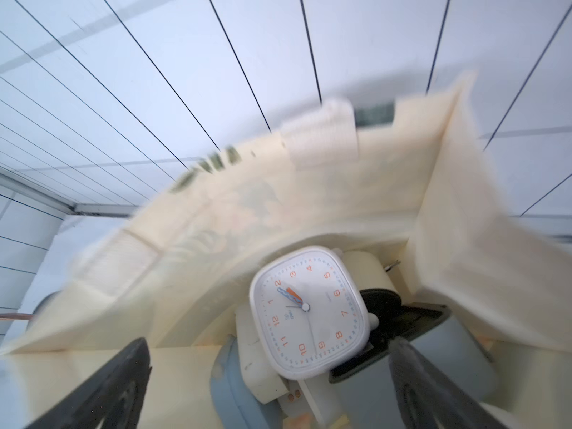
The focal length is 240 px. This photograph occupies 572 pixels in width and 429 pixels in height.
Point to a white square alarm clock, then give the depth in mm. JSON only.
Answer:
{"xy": [310, 312], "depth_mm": 184}

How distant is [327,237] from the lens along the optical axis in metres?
0.219

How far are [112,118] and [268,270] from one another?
26.0 centimetres

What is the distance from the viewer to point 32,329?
0.122 metres

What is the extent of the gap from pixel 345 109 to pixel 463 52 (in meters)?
0.094

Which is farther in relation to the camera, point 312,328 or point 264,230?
point 264,230

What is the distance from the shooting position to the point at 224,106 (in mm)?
234

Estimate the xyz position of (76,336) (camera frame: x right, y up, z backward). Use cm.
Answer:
(-12.9, -7.0, -14.0)

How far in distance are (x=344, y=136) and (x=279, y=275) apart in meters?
0.114

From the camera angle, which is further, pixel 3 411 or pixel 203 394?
pixel 3 411

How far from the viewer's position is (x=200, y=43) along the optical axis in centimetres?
18.2

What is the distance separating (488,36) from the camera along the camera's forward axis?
0.151 meters

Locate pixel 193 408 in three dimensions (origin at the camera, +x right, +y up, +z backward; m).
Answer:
(-0.082, -0.160, -0.207)

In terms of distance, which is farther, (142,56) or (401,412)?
(142,56)

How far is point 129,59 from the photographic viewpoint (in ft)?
0.668

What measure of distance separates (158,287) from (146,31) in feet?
0.608

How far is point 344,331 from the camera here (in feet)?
0.568

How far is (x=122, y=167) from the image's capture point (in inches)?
15.10
